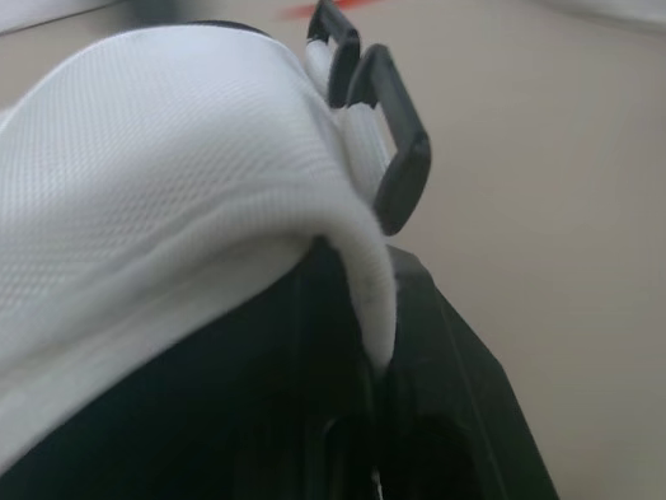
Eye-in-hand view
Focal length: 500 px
Determine whether point (292,248) is positioned at a distance of less than 40mm from the camera. (yes/no)
no
What distance separates point (440,307) from the camera in millimeters?
around 67mm
Tell me how far it is between point (440,307) and point (292,248). [millimeters]
around 21mm
In this picture, how far from the camera is point (291,143) in millimeters?
around 67mm
How far is point (149,139) from me, looking through this camera in millimeters?
around 69mm
How far into the scene is point (176,281), counting from the camera in millimeters?
around 61mm
What depth does the camera see point (137,196) at in millimeters?
around 64mm
